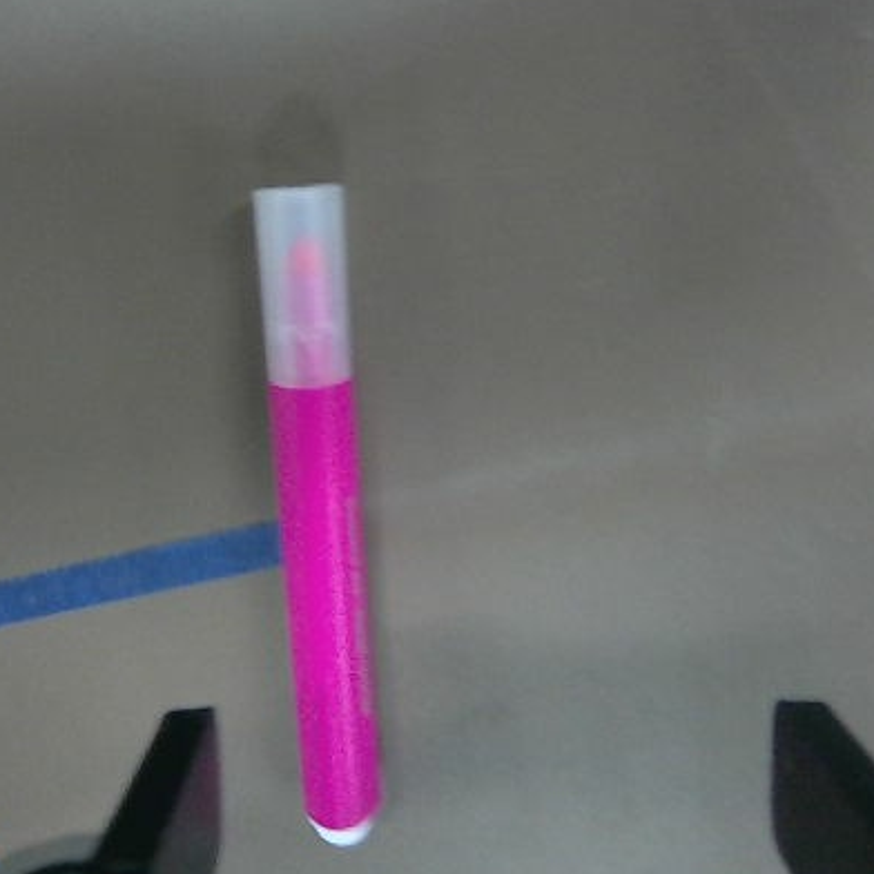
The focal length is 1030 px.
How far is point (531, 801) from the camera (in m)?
0.244
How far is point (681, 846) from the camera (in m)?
0.245
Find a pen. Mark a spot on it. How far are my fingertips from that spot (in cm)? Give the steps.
Where the fingertips would meet: pixel (489, 737), depth ~ 16.0 cm
Pen: pixel (317, 567), depth ~ 22.2 cm
Forward = object depth - fingertip depth = 22.2 - 16.0 = 6.2 cm
Right of the fingertips ~ -3.2 cm
Down from the fingertips ~ -1.4 cm
Straight-line distance = sqrt(forward**2 + right**2 + down**2) = sqrt(6.2**2 + (-3.2)**2 + (-1.4)**2) = 7.1 cm
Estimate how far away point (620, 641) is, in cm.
23.1
